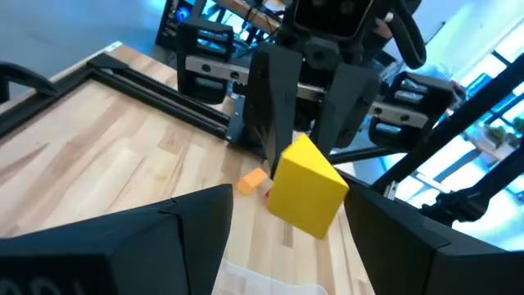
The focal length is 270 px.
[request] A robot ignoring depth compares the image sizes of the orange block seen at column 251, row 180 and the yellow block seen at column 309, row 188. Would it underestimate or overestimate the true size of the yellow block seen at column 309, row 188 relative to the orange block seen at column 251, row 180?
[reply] overestimate
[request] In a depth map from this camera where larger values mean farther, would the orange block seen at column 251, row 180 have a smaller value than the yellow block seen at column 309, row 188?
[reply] no
